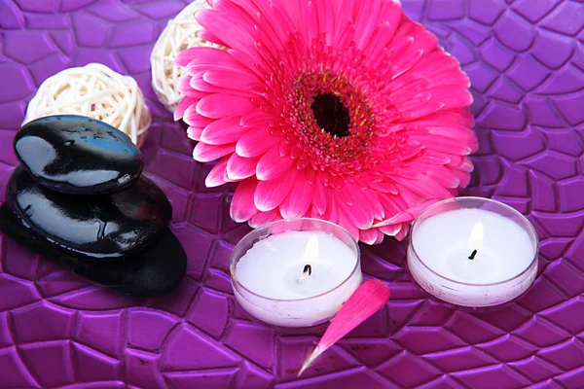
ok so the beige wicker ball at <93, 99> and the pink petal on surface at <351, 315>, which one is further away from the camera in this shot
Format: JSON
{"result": "beige wicker ball"}
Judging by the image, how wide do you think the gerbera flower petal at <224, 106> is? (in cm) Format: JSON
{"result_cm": 0.8}
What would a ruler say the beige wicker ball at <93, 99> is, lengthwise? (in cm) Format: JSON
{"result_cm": 3.8}
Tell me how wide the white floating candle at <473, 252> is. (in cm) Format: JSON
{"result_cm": 4.0}
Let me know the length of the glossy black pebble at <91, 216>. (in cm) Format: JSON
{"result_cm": 5.0}
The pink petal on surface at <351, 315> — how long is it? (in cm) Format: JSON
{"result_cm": 3.8}
